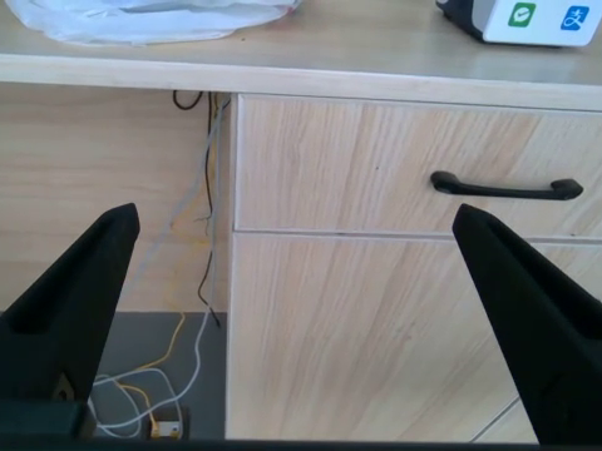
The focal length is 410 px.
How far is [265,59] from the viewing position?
0.27m

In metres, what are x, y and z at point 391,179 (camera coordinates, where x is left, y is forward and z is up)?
(-0.072, 0.336, 0.036)

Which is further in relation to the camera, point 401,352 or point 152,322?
point 152,322

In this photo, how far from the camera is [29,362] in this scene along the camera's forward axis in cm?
7.1

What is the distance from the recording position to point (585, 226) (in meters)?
0.40

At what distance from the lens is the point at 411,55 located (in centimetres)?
30.9

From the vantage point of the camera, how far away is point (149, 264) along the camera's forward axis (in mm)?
1099

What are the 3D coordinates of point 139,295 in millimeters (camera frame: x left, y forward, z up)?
(468, 1181, -204)

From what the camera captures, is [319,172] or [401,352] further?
[401,352]

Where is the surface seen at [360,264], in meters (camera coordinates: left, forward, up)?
(-0.058, 0.404, -0.038)

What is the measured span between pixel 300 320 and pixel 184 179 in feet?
1.88

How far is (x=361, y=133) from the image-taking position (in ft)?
1.00

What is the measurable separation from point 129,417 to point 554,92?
1.11 meters

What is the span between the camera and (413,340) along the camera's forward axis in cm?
51.2

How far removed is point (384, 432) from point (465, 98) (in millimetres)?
613

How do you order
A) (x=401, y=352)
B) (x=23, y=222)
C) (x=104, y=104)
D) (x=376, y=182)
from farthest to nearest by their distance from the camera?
(x=23, y=222) → (x=104, y=104) → (x=401, y=352) → (x=376, y=182)

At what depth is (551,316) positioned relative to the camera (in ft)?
0.30

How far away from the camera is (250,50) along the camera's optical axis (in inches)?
11.16

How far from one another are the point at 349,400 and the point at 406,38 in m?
0.49

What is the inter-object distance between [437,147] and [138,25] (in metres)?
0.23

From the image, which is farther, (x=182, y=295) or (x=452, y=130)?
(x=182, y=295)

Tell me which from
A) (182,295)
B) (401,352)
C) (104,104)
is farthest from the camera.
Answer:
(182,295)

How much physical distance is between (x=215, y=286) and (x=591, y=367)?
1143 millimetres
